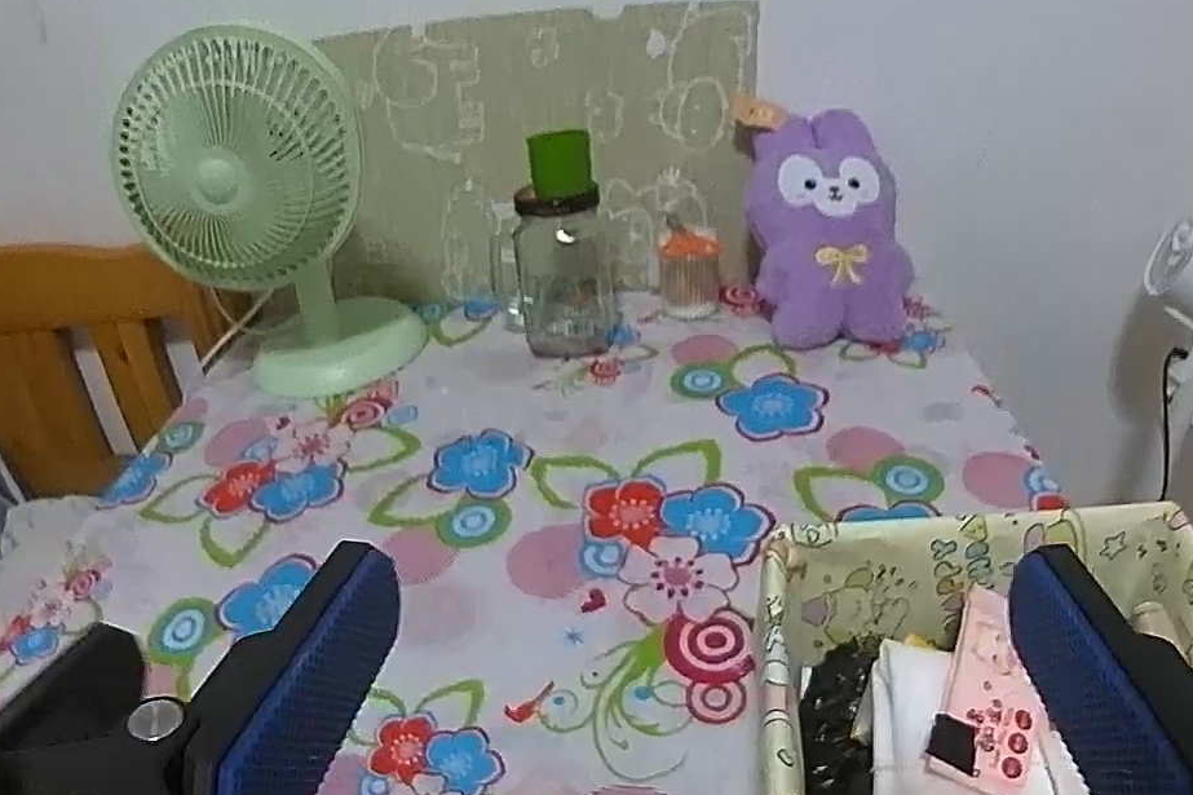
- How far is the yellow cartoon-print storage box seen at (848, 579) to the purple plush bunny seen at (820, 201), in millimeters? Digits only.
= 408
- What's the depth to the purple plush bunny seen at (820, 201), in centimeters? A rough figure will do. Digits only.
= 67
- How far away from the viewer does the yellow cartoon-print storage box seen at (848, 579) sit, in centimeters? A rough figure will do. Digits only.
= 33
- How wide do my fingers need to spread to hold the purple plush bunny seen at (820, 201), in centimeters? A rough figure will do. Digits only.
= 12
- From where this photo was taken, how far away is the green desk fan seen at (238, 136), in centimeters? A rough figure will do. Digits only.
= 49
